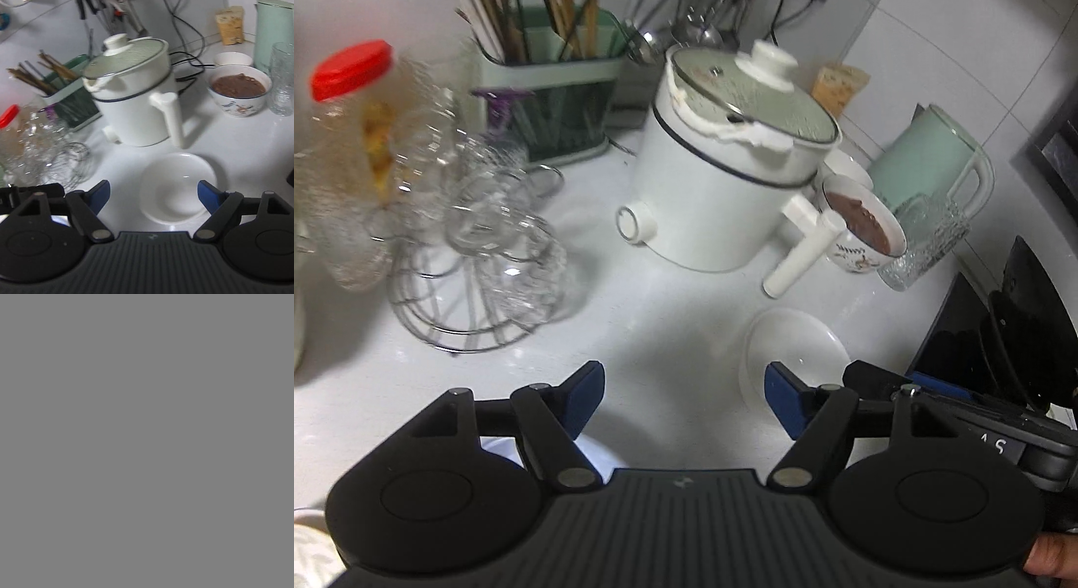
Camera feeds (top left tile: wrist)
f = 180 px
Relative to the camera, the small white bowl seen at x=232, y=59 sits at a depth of 43 centimeters.
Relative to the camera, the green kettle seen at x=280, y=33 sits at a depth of 27 centimeters.
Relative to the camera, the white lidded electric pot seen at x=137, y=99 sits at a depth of 28 centimeters.
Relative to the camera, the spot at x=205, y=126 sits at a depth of 37 centimeters.
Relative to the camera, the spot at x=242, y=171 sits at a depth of 27 centimeters.
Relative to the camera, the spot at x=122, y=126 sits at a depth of 33 centimeters.
